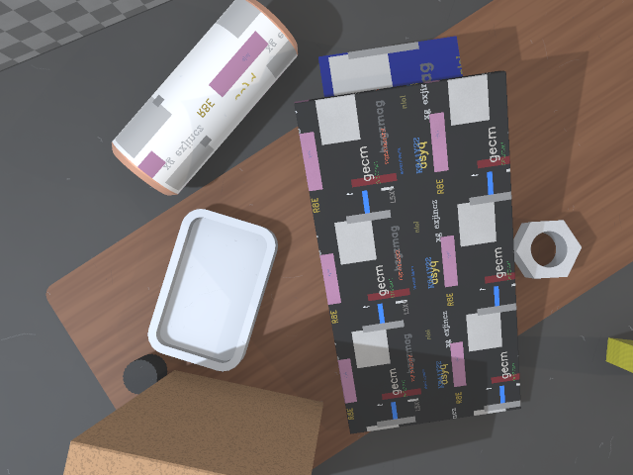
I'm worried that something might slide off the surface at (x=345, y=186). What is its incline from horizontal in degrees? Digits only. 21
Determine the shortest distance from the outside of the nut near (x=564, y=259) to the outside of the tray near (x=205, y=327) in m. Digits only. 0.164
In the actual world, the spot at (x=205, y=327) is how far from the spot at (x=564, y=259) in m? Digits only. 0.252
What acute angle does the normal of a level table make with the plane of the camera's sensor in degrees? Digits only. 86
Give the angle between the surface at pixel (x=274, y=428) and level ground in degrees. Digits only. 90
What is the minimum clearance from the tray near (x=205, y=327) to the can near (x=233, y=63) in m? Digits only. 0.015
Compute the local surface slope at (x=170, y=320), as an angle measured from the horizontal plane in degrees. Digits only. 1
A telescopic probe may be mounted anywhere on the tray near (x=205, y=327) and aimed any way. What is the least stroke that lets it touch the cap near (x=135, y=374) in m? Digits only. 0.007
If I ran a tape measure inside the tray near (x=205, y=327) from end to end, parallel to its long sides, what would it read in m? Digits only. 0.092
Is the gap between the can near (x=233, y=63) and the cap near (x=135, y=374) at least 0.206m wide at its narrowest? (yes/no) No
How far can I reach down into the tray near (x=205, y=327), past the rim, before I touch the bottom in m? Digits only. 0.008
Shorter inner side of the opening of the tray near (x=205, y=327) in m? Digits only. 0.056
